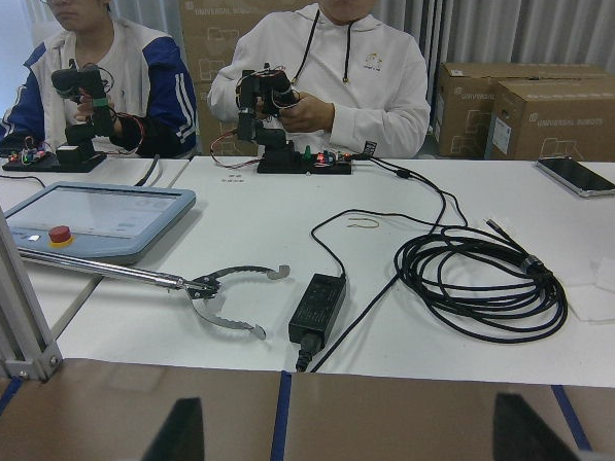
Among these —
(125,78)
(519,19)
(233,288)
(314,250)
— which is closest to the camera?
(233,288)

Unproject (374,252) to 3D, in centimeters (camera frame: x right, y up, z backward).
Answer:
(10.3, -3.4, -73.2)

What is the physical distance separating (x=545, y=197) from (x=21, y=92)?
1.445m

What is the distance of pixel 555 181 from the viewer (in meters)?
0.927

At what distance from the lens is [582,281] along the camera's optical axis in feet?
2.158

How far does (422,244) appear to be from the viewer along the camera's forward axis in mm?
719

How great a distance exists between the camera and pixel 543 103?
7.358 ft

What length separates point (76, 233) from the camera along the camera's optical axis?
0.740 metres

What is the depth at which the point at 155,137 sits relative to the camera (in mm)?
1276

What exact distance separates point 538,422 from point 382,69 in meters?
1.236

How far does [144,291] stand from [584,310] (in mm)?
586

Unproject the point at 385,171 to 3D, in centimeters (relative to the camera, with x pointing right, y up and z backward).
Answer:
(16.2, 12.3, -98.7)

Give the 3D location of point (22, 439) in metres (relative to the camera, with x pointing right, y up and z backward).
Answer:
(-0.228, -0.168, -0.381)

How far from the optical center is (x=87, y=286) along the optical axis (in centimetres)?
67.3

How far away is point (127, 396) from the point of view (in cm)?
41.5

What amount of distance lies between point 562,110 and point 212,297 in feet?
7.274

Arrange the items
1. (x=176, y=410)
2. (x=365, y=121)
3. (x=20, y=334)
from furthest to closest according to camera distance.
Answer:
(x=365, y=121) → (x=20, y=334) → (x=176, y=410)

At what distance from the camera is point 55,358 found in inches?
17.24

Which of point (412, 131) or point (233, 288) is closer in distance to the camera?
point (233, 288)

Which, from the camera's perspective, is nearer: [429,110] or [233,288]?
[233,288]

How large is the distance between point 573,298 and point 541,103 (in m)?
1.915

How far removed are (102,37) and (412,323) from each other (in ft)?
3.849

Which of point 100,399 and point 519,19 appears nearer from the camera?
point 100,399
